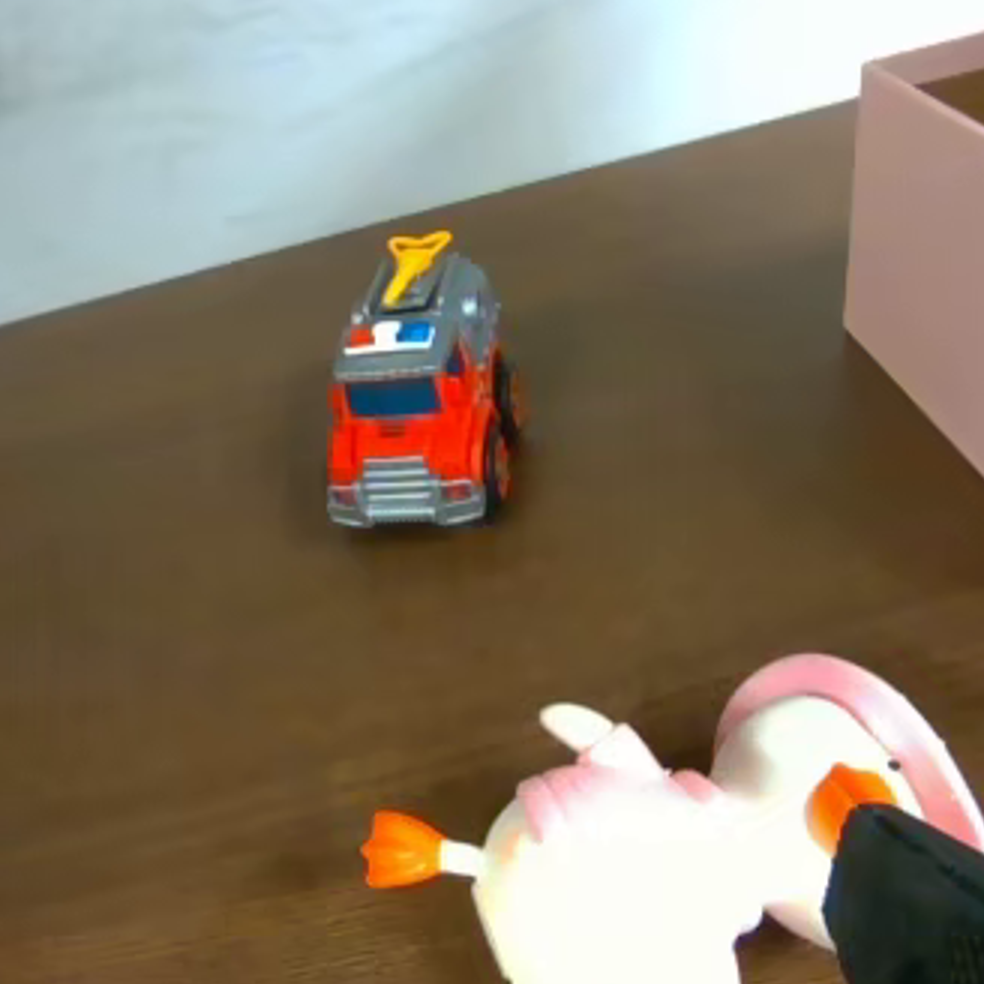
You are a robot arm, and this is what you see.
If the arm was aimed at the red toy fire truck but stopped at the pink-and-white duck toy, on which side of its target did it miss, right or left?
Right.
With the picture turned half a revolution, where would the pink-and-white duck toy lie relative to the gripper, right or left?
Left.
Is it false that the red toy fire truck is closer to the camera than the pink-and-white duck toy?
Yes.
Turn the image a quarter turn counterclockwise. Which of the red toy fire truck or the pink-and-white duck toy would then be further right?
The pink-and-white duck toy.
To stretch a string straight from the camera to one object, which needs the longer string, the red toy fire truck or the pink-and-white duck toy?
The red toy fire truck.
